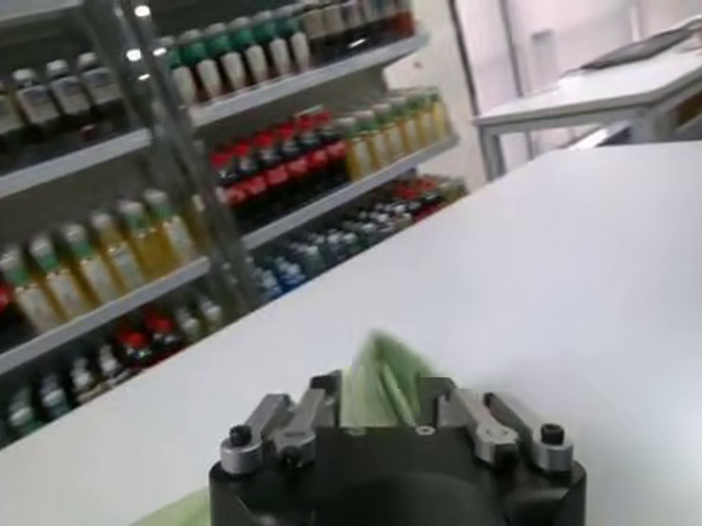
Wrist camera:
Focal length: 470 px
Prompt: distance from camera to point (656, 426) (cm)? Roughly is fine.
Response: 29 cm

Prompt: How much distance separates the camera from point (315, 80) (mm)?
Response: 1396 mm

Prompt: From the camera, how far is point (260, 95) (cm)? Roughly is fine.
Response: 136 cm

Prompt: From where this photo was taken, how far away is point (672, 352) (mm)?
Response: 337 mm

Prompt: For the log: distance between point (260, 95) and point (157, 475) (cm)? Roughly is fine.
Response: 117 cm

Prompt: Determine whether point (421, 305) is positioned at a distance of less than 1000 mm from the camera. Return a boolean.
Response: True

